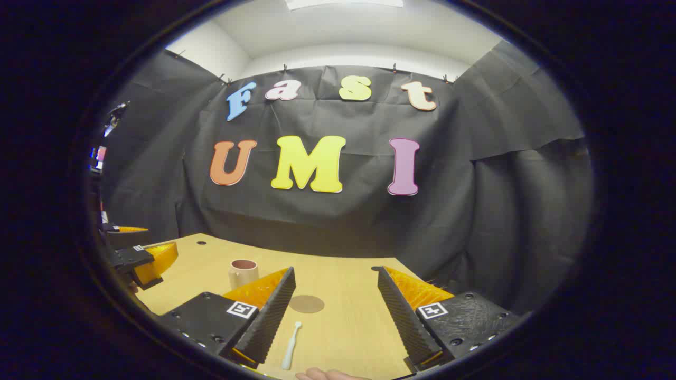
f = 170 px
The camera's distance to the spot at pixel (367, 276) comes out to 53.0 centimeters.
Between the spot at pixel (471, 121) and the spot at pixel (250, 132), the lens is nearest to the spot at pixel (471, 121).
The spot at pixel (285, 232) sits 75.0 centimeters from the camera.
